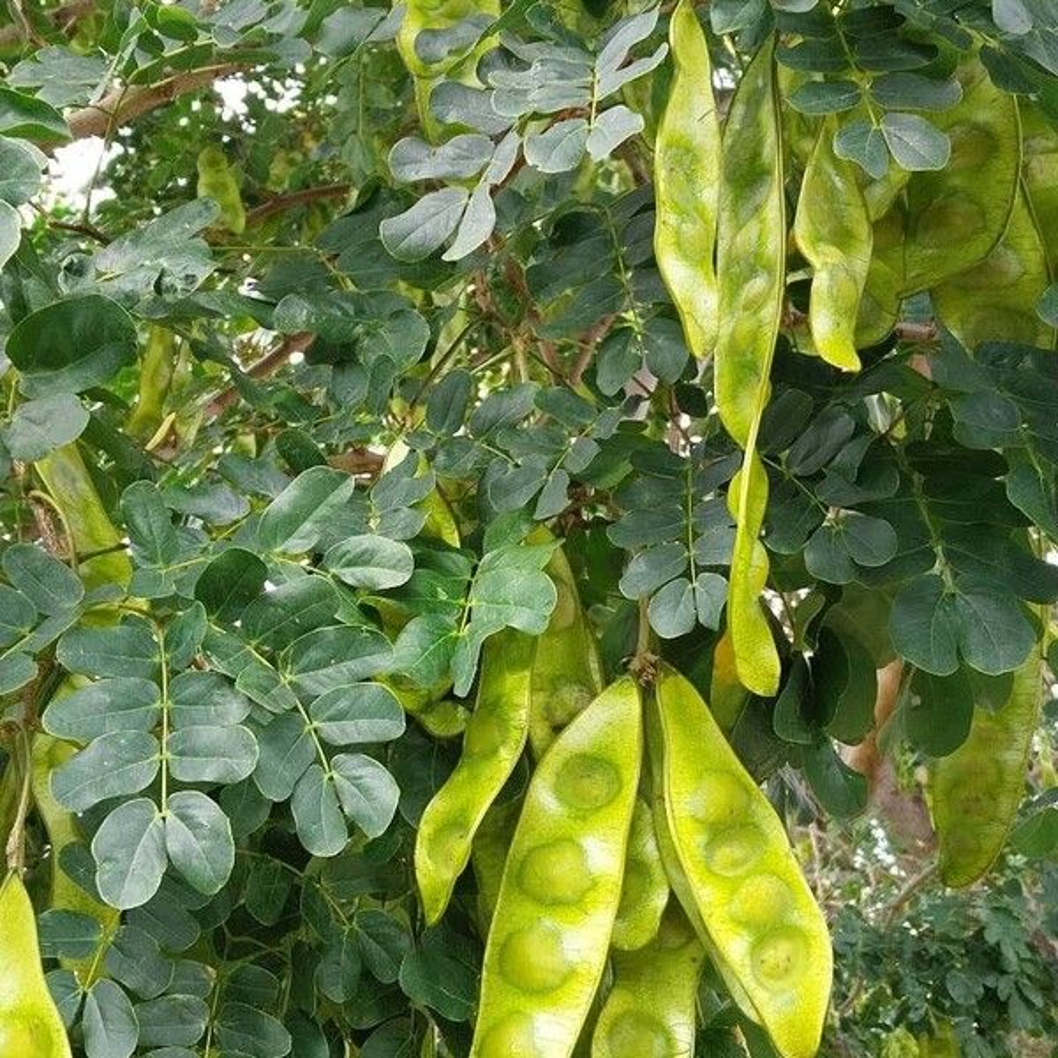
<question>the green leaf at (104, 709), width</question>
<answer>About 18 millimetres.</answer>
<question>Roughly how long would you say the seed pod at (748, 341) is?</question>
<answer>About 218 millimetres.</answer>
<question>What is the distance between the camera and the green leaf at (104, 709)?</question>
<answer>About 744 millimetres.</answer>
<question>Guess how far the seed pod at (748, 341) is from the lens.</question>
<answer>About 762 millimetres.</answer>
